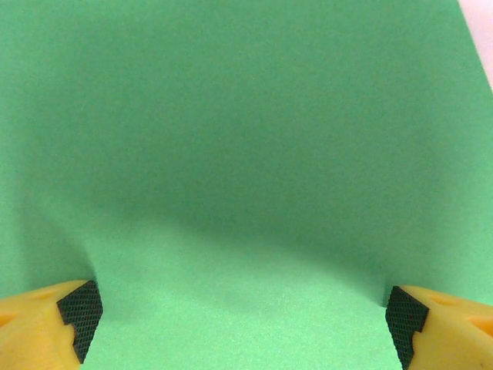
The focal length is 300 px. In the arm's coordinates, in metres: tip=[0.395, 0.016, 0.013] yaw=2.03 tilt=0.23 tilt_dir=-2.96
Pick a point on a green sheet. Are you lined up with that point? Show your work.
Green sheet: pixel (254, 165)
Going straight down, the gripper lands at: (244, 298)
Error right in the picture ≈ 0.002 m
Error up in the picture ≈ 0.042 m
Picture right, in the arm's axes = (cos(yaw), sin(yaw)) = (cos(2.03), sin(2.03)) = (-0.443, 0.896)
Picture up, in the arm's axes = (-sin(yaw), cos(yaw)) = (-0.896, -0.443)
Move = error right * picture right + error up * picture up = 0.002 * (-0.443, 0.896) + 0.042 * (-0.896, -0.443) = (-0.039, -0.017) m
Target = tip + move = (0.395, 0.016) + (-0.039, -0.017) = (0.356, -0.001) m
Length of the move = sqrt((-0.039)^2 + (-0.017)^2) = 0.043 m
Lined up (within 0.02 m)? 0.043 >= 0.02, so no
